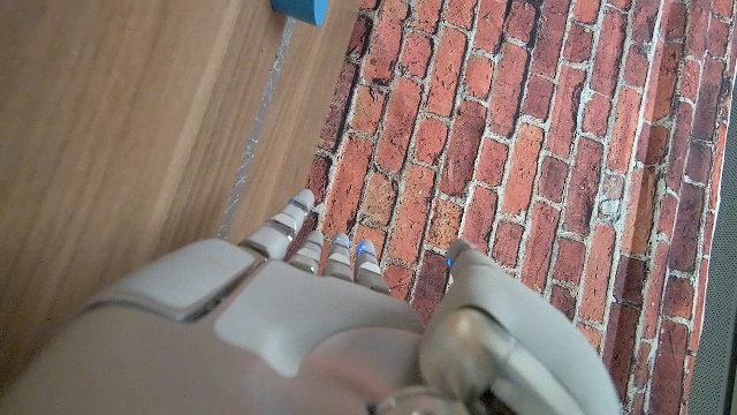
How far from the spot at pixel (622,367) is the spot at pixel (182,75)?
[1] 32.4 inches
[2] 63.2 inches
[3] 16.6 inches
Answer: 1
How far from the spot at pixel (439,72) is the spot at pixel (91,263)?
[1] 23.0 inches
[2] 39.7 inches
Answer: 1
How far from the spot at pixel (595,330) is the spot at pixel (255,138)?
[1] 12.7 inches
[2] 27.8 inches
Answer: 2
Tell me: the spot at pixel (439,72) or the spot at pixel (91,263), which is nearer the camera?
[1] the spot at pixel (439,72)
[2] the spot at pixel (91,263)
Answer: 2
